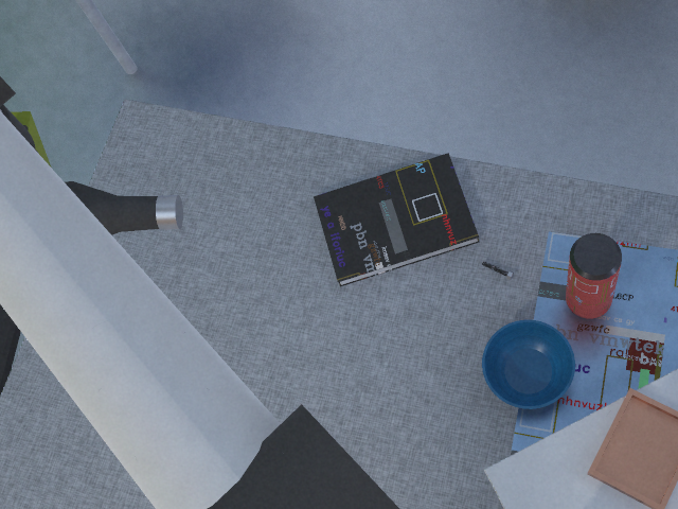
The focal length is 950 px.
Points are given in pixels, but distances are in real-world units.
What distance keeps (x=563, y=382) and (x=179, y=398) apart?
698mm

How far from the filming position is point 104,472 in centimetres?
112.3

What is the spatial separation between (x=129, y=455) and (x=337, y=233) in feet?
2.464

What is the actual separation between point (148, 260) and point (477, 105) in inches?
39.40

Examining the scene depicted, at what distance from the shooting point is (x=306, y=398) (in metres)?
1.112

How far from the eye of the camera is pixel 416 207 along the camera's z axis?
1.161 m

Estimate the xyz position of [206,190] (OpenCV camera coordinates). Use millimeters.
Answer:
(-174, -84, 1245)

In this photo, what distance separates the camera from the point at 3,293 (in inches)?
19.32

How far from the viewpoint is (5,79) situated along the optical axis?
2.260 metres

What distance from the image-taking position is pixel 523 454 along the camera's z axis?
3.164 ft

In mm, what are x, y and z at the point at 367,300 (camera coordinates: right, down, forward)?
(34, 56, 1144)

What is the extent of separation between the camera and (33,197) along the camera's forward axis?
506mm

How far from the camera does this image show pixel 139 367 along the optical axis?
0.439m

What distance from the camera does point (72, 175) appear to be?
2.121m

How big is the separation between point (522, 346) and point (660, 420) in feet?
0.607

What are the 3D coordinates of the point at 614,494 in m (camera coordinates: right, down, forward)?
(0.275, 0.239, 0.933)
